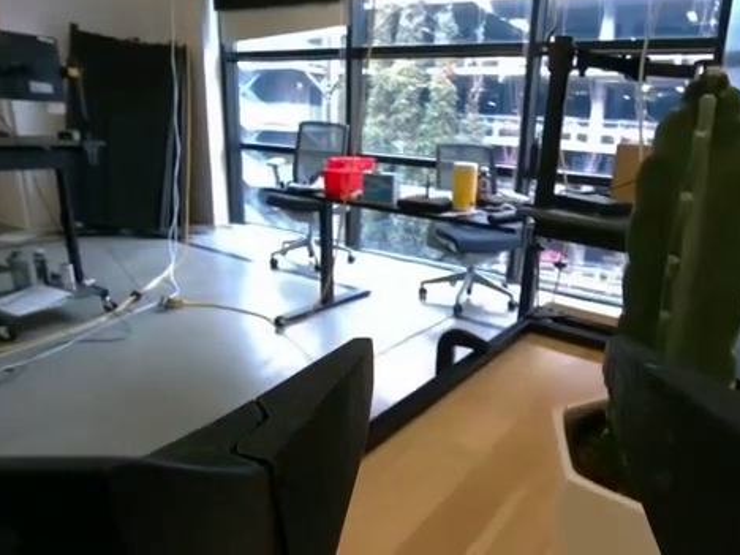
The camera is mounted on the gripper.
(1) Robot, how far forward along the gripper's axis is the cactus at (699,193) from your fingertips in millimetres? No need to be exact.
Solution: 170
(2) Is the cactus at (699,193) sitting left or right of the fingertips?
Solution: right
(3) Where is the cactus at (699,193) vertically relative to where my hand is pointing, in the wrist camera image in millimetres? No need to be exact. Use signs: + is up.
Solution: 4
